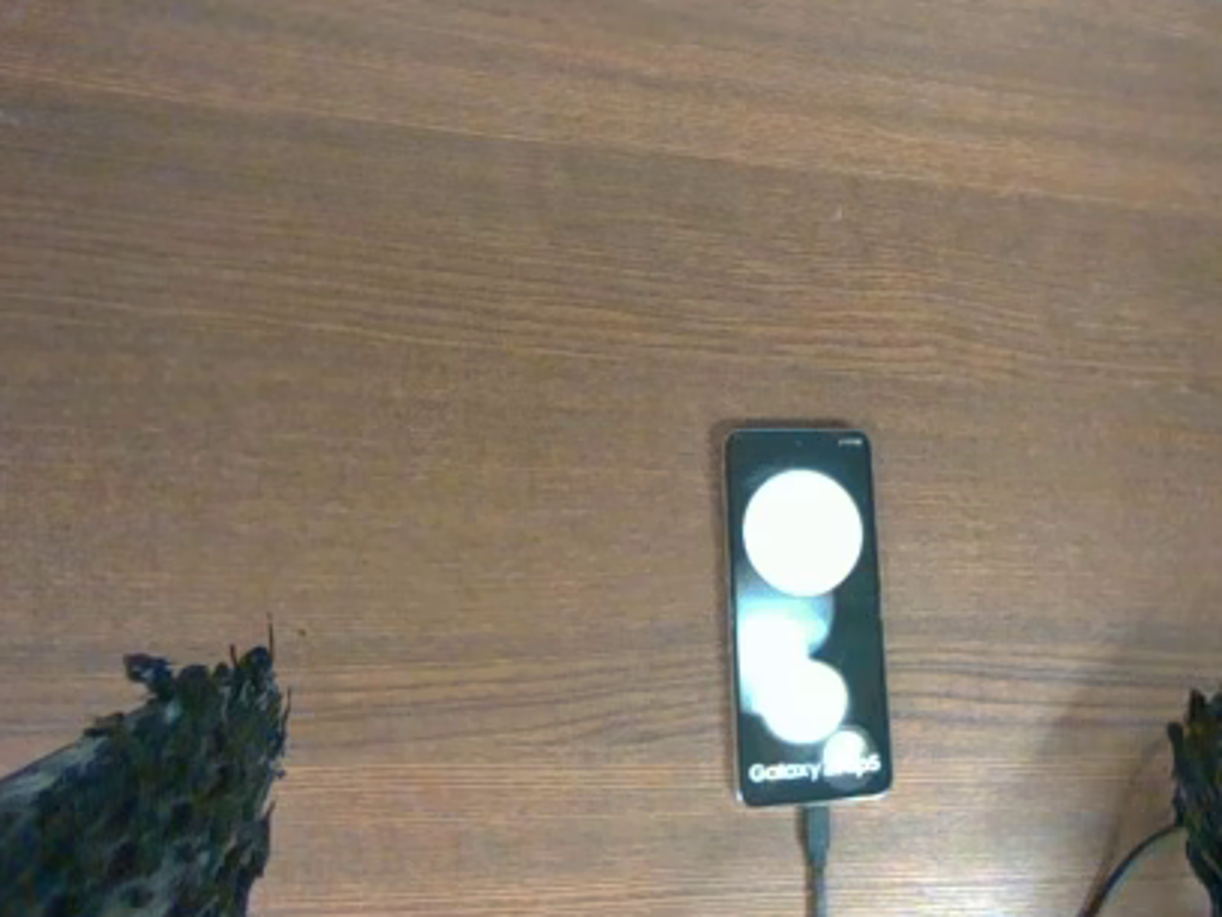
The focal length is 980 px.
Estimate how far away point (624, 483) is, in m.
0.441
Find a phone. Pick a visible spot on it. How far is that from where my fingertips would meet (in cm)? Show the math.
Where the fingertips would meet: at (737, 739), depth ≈ 9.5 cm
Phone: at (801, 525), depth ≈ 44.9 cm
Forward = object depth − fingertip depth = 44.9 − 9.5 = 35.4 cm
Right of the fingertips ≈ 2.6 cm
Down from the fingertips ≈ 2.7 cm
Distance = √(forward² + right² + down²) = √(35.4² + 2.6² + 2.7²) = 35.6 cm
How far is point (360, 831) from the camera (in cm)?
38.5
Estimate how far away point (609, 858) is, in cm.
40.4
